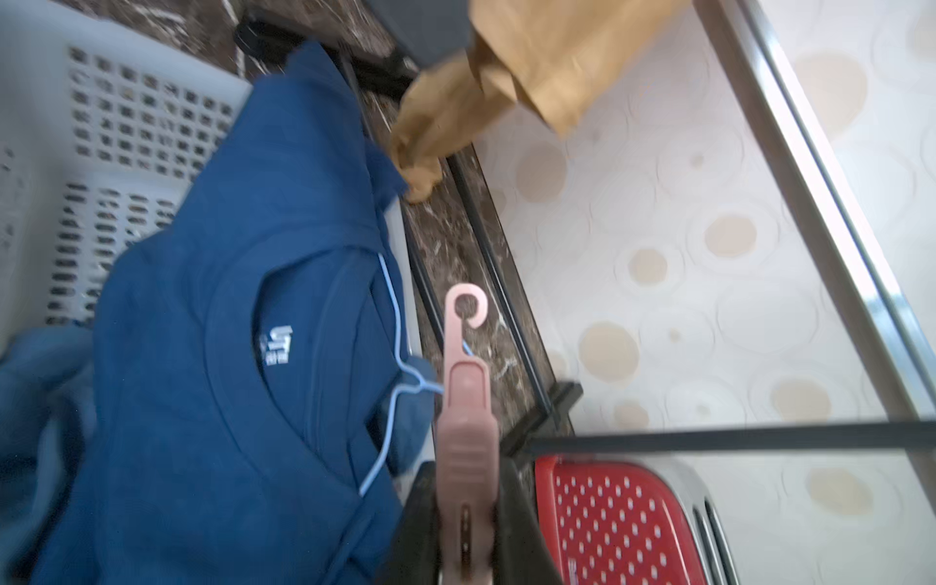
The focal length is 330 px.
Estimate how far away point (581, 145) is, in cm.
57.4
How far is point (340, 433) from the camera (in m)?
0.195
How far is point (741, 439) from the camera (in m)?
0.302
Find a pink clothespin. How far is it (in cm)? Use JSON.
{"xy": [466, 429], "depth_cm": 7.1}
